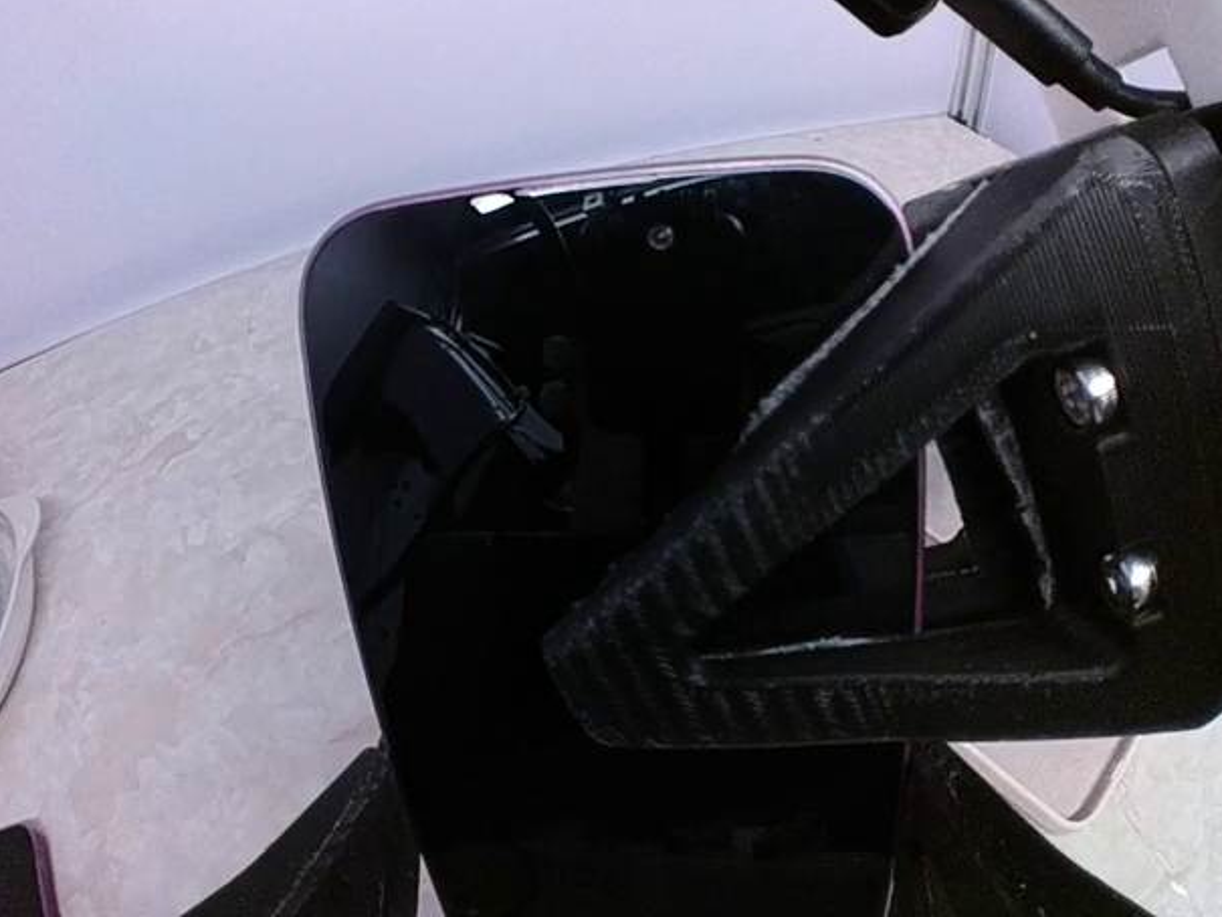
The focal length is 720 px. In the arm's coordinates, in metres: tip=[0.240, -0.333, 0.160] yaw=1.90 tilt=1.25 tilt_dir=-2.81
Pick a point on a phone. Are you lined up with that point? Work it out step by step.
Phone: pixel (602, 455)
Spot straight below the gripper: (651, 786)
Error right in the picture ≈ -0.004 m
Error up in the picture ≈ 0.022 m
Picture right, in the arm's axes = (cos(yaw), sin(yaw)) = (cos(1.90), sin(1.90)) = (-0.323, 0.946)
Picture up, in the arm's axes = (-sin(yaw), cos(yaw)) = (-0.946, -0.323)
Move = error right × picture right + error up × picture up = -0.004 × (-0.323, 0.946) + 0.022 × (-0.946, -0.323) = (-0.020, -0.011) m
Target = tip + move = (0.240, -0.333) + (-0.020, -0.011) = (0.220, -0.344) m
Length of the move = √((-0.020)² + (-0.011)²) = 0.023 m
Lined up (within 0.02 m)? 0.023 ≥ 0.02, so no
